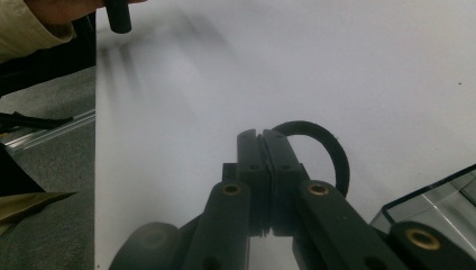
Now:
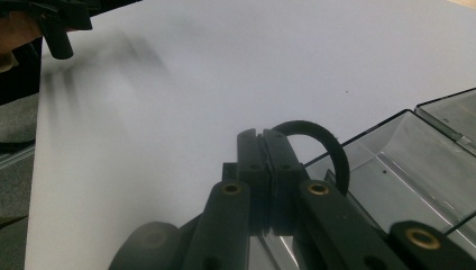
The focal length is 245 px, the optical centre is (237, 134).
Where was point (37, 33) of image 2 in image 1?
[99, 2]
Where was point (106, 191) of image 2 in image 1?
[177, 179]
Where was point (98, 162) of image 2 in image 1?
[165, 145]
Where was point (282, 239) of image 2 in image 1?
hidden
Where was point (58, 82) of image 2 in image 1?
[115, 57]
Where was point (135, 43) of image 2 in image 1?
[193, 20]
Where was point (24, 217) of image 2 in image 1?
[72, 194]
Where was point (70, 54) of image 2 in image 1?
[128, 28]
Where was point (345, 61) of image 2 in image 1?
[450, 48]
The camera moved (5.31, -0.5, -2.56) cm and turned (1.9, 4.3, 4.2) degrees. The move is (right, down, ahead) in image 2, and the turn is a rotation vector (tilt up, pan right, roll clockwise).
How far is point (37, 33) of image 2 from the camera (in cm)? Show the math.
Same point in image 1: (99, 2)
Lens distortion: small
Without the rotation = (99, 2) rotated by (-1.9, -4.3, -4.2) degrees = (67, 18)
Parallax in x = 67 - 37 = 30 px
Pixels from centre = 67 - 237 = -170 px
Depth = (focal length × move right - pixels from centre × move ahead) / parallax = (245 × 5.31 - (-170) × (-2.56)) / 30 = (1300.95 - 435.2) / 30 = 865.75 / 30 = 28.9 cm
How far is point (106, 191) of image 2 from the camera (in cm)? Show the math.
Same point in image 1: (177, 179)
Lens distortion: small
Without the rotation = (177, 179) rotated by (-1.9, -4.3, -4.2) degrees = (161, 194)
Parallax in x = 161 - 106 = 55 px
Pixels from centre = 161 - 237 = -76 px
Depth = (focal length × move right - pixels from centre × move ahead) / parallax = (245 × 5.31 - (-76) × (-2.56)) / 55 = (1300.95 - 194.56) / 55 = 1106.39 / 55 = 20.1 cm
